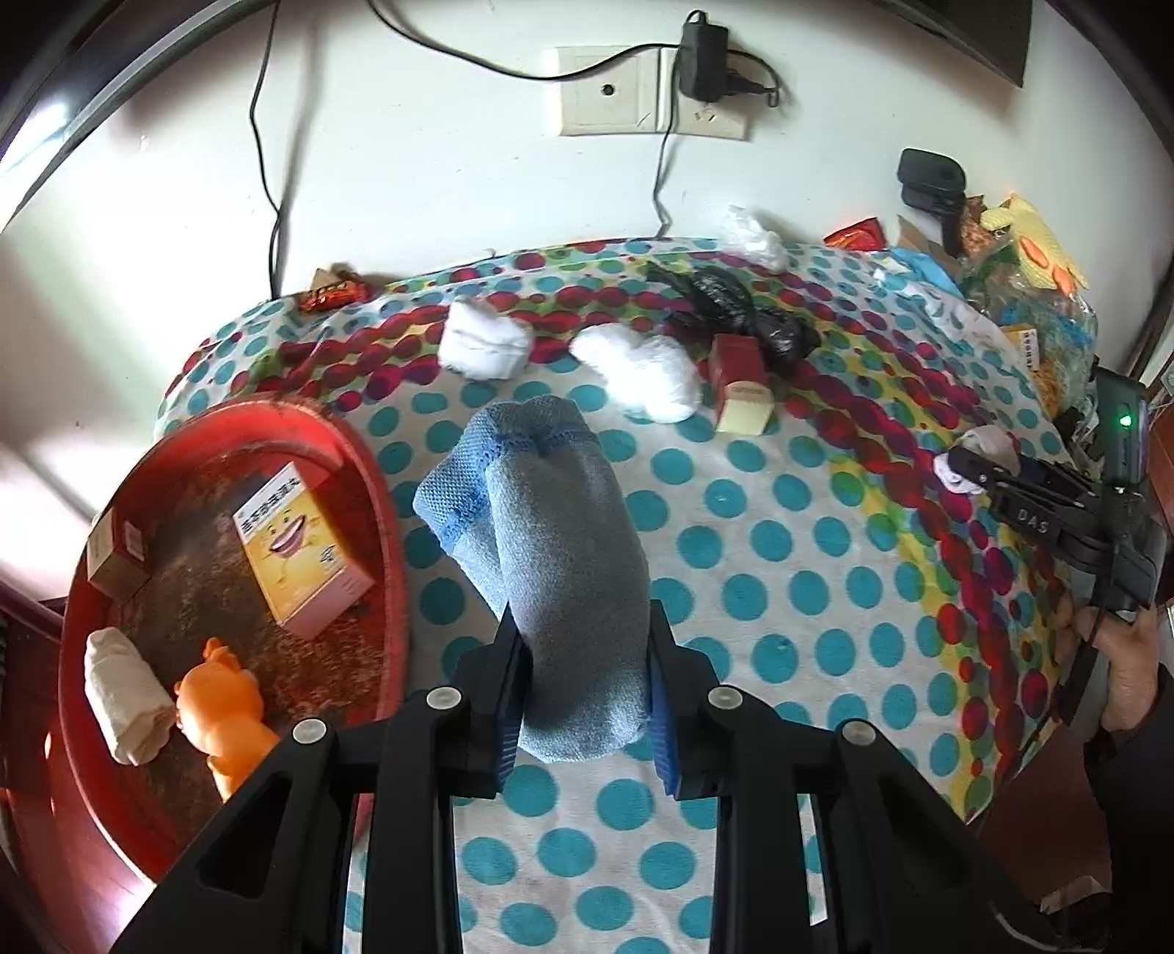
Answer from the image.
Q: how far away is the white wad @ (646, 371) from the white sock roll @ (485, 342)
A: The estimated distance from the white wad to the white sock roll is 98 millimetres.
Q: Looking at the picture, what's the actual width of the white wad?
A: The white wad is roughly 45 millimetres across.
Q: Which would the camera see as farther away: the small white bag or the white wad?
A: Seen from the camera, of the small white bag and the white wad the further one is the small white bag.
Q: The red tray is how far from the camera?
A: From where the picture was taken, the red tray is about 205 millimetres away.
Q: hey which is further back, the yellow box @ (301, 540) or the rolled grey-blue sock
A: Between the yellow box @ (301, 540) and the rolled grey-blue sock, the object deeper in the scene is the yellow box.
Q: What is the depth value of the red-brown box @ (742, 382)?
A: In camera coordinates, the red-brown box @ (742, 382) has a depth of 248 millimetres.
